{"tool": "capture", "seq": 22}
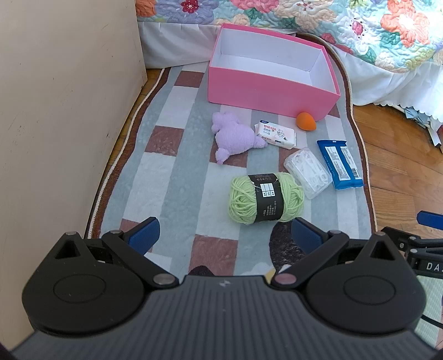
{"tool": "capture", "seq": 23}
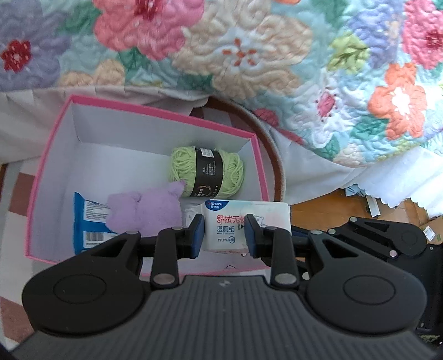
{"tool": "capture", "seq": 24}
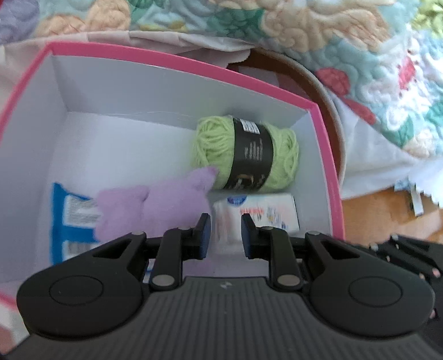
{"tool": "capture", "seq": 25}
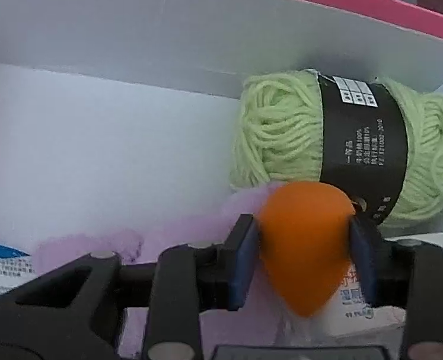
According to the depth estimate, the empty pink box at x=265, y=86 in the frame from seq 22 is 384 millimeters from the camera.
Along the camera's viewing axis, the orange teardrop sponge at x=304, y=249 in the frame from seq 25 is 148 millimeters out.
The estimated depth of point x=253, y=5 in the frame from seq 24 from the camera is 132 millimeters.
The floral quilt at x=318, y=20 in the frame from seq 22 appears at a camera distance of 380 millimeters.
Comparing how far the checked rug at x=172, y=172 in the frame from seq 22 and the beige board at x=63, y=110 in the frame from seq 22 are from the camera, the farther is the checked rug.
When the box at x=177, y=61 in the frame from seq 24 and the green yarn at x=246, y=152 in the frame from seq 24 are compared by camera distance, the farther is the green yarn.
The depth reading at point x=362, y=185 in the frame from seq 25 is 190 millimeters.
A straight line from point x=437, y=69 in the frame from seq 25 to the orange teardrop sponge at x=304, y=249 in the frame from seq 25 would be 129 millimeters long.
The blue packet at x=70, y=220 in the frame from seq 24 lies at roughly 153 millimeters from the camera.
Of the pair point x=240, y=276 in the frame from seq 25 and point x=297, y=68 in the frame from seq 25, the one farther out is point x=297, y=68 in the frame from seq 25.
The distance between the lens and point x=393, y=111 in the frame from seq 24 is 184 millimeters.
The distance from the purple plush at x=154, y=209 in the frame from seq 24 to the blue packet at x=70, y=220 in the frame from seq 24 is 82 millimeters.
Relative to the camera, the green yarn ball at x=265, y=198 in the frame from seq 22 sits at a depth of 288 millimeters.
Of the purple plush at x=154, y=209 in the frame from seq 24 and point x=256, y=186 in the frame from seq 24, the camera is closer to the purple plush at x=154, y=209 in the frame from seq 24.
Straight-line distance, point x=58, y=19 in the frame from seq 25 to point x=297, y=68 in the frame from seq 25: 123 millimeters.
